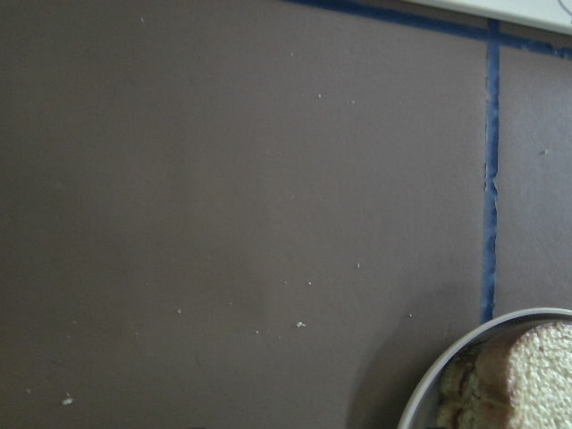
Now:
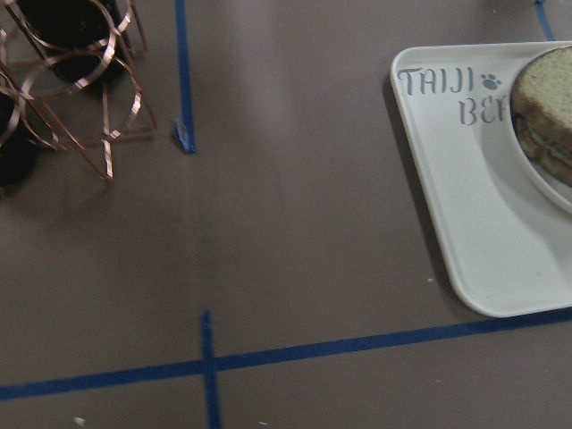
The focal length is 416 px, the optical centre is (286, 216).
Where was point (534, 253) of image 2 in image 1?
out of view
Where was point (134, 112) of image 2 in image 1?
out of view
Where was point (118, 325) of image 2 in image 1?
out of view
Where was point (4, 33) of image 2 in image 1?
out of view
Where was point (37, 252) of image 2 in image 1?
out of view
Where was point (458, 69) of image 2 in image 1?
out of view
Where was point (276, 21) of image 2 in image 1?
out of view
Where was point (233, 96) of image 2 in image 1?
out of view
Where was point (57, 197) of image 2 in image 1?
out of view
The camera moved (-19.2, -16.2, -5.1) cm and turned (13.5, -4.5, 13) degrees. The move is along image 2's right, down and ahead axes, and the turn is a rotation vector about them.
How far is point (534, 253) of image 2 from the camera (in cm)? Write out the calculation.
Same point in image 1: out of view, so can't triangulate
Depth by eye ≈ 35.7 cm
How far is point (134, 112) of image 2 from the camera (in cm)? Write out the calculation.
Same point in image 1: out of view, so can't triangulate
Depth by eye ≈ 37.3 cm
